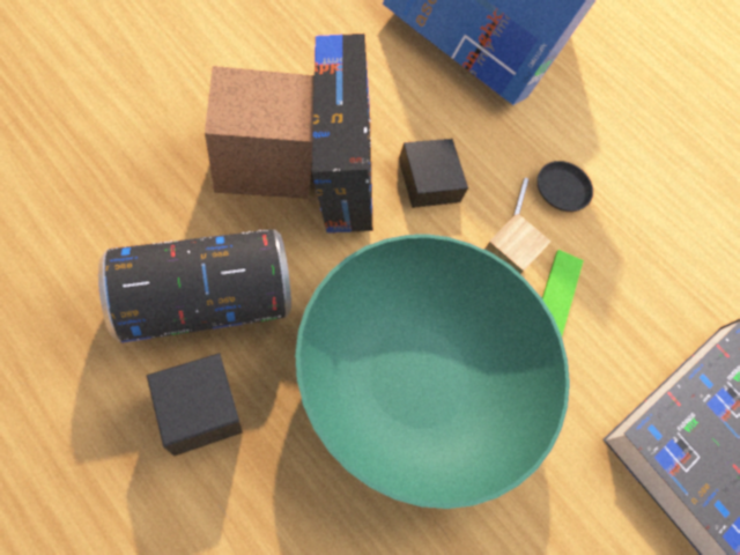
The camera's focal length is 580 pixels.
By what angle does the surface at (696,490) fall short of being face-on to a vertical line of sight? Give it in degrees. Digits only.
0
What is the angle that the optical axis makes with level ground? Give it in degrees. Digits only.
64
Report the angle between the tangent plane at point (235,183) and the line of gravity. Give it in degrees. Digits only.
0
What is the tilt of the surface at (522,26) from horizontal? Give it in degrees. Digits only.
65
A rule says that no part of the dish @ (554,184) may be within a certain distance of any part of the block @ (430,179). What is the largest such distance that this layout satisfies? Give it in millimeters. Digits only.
75
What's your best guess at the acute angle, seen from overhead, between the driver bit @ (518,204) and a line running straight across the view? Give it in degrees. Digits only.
71
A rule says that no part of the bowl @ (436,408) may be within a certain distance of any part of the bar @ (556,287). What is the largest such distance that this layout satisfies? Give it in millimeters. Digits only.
29
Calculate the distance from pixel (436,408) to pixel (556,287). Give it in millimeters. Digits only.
153
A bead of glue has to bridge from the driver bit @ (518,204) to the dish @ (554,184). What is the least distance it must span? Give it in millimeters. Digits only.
7
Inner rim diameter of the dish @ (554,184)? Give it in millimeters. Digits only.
51
